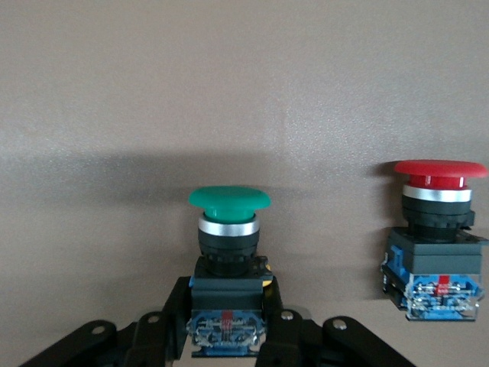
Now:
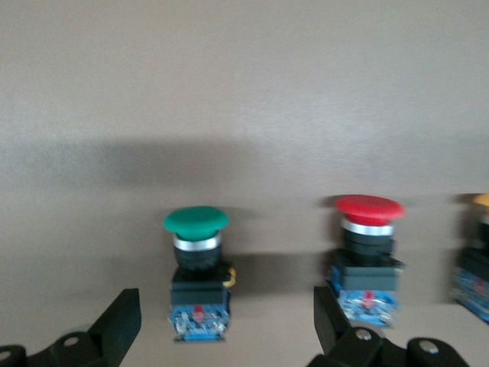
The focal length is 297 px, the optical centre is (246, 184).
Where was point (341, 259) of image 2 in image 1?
[404, 237]
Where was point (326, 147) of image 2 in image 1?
[378, 103]
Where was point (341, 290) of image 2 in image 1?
[410, 275]
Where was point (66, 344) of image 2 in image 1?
on the gripper
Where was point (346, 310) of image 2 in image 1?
[415, 299]
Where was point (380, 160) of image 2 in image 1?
[444, 116]
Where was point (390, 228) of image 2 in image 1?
[471, 193]
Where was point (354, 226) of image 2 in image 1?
[422, 192]
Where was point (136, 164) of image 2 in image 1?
[152, 135]
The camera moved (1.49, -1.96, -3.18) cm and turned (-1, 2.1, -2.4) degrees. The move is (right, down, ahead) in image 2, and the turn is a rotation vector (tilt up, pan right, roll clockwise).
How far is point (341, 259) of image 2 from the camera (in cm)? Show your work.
Match in image 1: (404, 237)
Lens distortion: small
Corrected for the turn = (404, 237) rotated by (1, -2.1, 2.4) degrees = (388, 237)
Shift in x = 388 − 341 = 47 px
Pixels from centre = 388 − 246 = 142 px
Depth = (focal length × move right − pixels from centre × move ahead) ÷ shift = (297 × 1.49 − 142 × (-3.18)) ÷ 47 = (442.53 − (-451.56)) ÷ 47 = 894.09 ÷ 47 = 19.0 cm
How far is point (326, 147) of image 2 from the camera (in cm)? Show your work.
Match in image 1: (378, 103)
Lens distortion: small
Corrected for the turn = (378, 103) rotated by (1, -2.1, 2.4) degrees = (369, 104)
Shift in x = 369 − 326 = 43 px
Pixels from centre = 369 − 246 = 123 px
Depth = (focal length × move right − pixels from centre × move ahead) ÷ shift = (297 × 1.49 − 123 × (-3.18)) ÷ 43 = (442.53 − (-391.14)) ÷ 43 = 833.67 ÷ 43 = 19.4 cm
